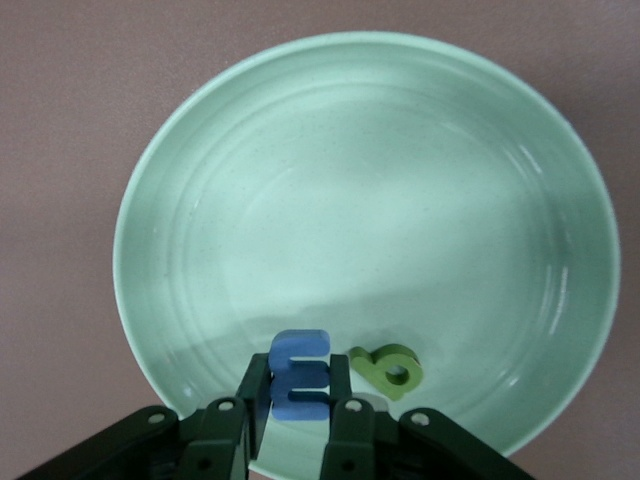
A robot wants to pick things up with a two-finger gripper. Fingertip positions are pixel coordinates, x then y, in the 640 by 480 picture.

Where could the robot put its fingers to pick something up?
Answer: [[355, 389], [423, 330]]

